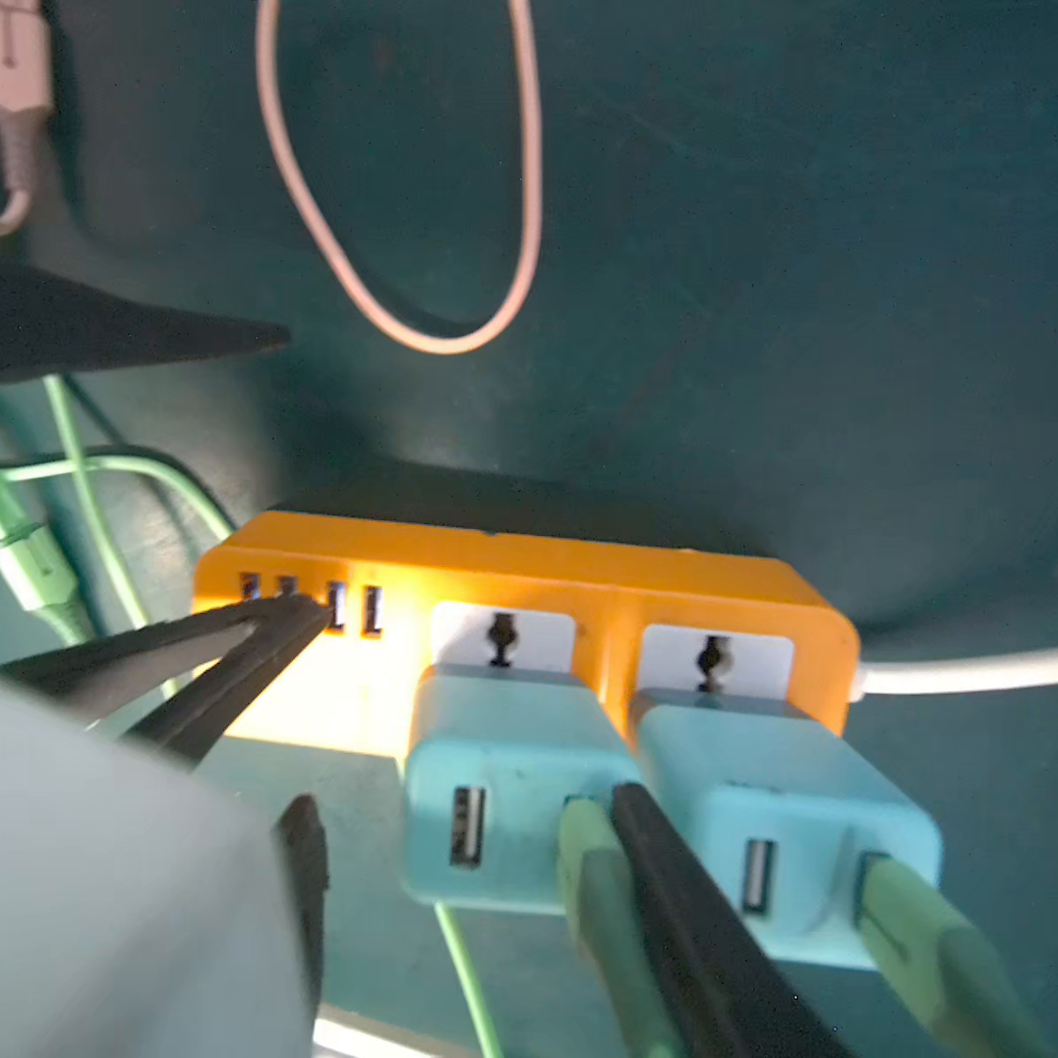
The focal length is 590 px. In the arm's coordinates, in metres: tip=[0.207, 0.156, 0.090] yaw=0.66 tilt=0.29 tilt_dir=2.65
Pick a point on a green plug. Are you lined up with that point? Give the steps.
Green plug: at (592, 878)
Spot straight below the gripper: (457, 828)
Gap right in the picture ≈ 0.020 m
Gap up in the picture ≈ 0.006 m, after correcting for the viewing angle (in raw pixels, the point is below the landing spot)
Picture right, in the arm's axes = (cos(yaw), sin(yaw)) = (cos(0.66), sin(0.66)) = (0.790, 0.613)
Picture up, in the arm's axes = (-sin(yaw), cos(yaw)) = (-0.613, 0.790)
Move = gap right × picture right + gap up × picture up = 0.020 × (0.790, 0.613) + 0.006 × (-0.613, 0.790) = (0.012, 0.017) m
New position = tip + move = (0.207, 0.156) + (0.012, 0.017) = (0.219, 0.173) m
Length of the move = √(0.012² + 0.017²) = 0.021 m
Lined up (within 0.02 m)? 0.021 ≥ 0.02, so no
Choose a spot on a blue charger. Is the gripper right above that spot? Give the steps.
Blue charger: at (484, 749)
Spot straight below the gripper: (457, 828)
Gap right in the picture ≈ 0.004 m
Gap up in the picture ≈ 0.011 m
Picture right, in the arm's axes = (cos(yaw), sin(yaw)) = (cos(0.66), sin(0.66)) = (0.790, 0.613)
Picture up, in the arm's axes = (-sin(yaw), cos(yaw)) = (-0.613, 0.790)
Move = gap right × picture right + gap up × picture up = 0.004 × (0.790, 0.613) + 0.011 × (-0.613, 0.790) = (-0.004, 0.011) m
New position = tip + move = (0.207, 0.156) + (-0.004, 0.011) = (0.203, 0.167) m
Length of the move = √((-0.004)² + 0.011²) = 0.012 m
Lined up (within 0.02 m)? 0.012 < 0.02, so yes
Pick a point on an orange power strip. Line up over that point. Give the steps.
Orange power strip: at (520, 561)
Spot straight below the gripper: (457, 828)
Gap right in the picture ≈ 0.008 m
Gap up in the picture ≈ 0.028 m
Picture right, in the arm's axes = (cos(yaw), sin(yaw)) = (cos(0.66), sin(0.66)) = (0.790, 0.613)
Picture up, in the arm's axes = (-sin(yaw), cos(yaw)) = (-0.613, 0.790)
Move = gap right × picture right + gap up × picture up = 0.008 × (0.790, 0.613) + 0.028 × (-0.613, 0.790) = (-0.011, 0.027) m
New position = tip + move = (0.207, 0.156) + (-0.011, 0.027) = (0.196, 0.183) m
Length of the move = √((-0.011)² + 0.027²) = 0.029 m
Lined up already (within 0.02 m)? 0.029 ≥ 0.02, so no
